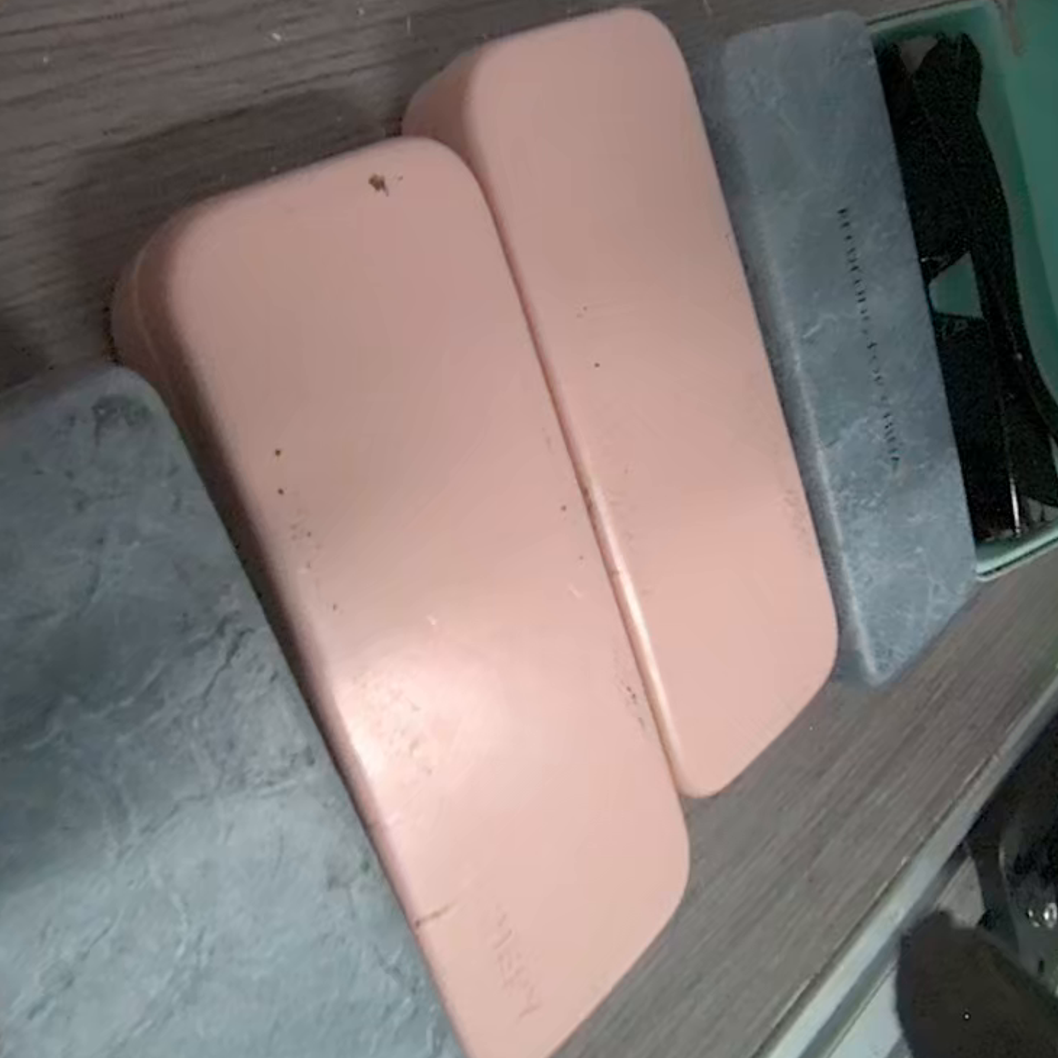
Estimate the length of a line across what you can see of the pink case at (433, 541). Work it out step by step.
Real size ~ 16.0 cm
Opposite edges: (257, 185), (638, 954)
Apparent size = sqrt((638 - 257)**2 + (954 - 185)**2) = 858 px
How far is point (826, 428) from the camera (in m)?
0.241
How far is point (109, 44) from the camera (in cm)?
17.4
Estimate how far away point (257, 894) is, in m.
0.148
